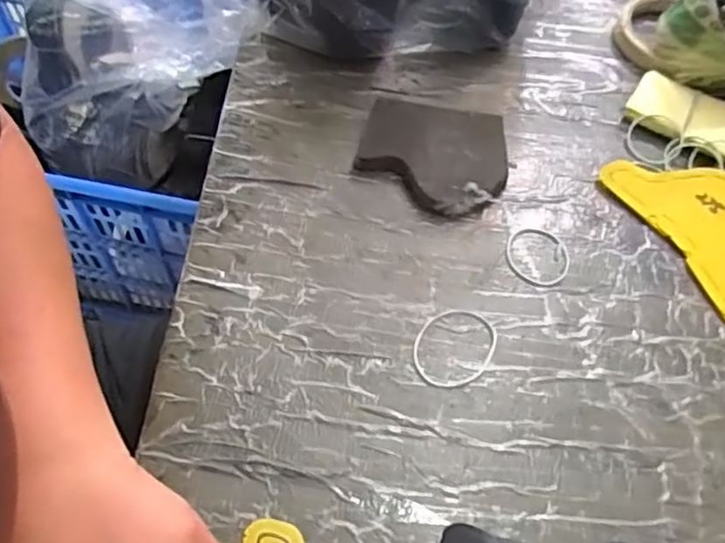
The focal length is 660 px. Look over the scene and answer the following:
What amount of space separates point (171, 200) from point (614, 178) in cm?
42.9

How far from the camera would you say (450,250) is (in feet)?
1.520

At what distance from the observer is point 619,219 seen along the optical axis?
1.597 feet

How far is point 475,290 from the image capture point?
0.450 m

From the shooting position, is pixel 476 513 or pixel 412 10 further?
pixel 412 10

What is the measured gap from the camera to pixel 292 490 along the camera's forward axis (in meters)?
0.370

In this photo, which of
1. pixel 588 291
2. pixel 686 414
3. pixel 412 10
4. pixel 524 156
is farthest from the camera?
pixel 412 10

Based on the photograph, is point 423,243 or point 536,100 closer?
point 423,243

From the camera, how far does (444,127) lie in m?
0.501

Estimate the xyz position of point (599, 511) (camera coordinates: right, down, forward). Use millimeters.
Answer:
(135, 136, 379)

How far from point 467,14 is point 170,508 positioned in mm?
440

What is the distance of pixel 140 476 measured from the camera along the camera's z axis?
0.320m

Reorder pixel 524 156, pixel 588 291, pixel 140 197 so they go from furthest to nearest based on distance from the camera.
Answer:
pixel 140 197 → pixel 524 156 → pixel 588 291

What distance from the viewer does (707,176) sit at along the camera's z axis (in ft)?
1.651

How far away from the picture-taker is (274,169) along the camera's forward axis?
48.7 cm

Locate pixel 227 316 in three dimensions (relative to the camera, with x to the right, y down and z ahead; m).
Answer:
(-0.086, 0.029, 0.420)

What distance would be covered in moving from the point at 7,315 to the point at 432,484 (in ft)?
0.795

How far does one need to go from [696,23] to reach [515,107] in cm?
14.9

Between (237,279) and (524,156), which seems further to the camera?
(524,156)

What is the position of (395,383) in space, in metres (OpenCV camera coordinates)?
(0.020, 0.069, 0.409)

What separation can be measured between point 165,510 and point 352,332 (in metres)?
0.162

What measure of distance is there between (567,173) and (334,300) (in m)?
0.209

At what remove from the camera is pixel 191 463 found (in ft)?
1.224
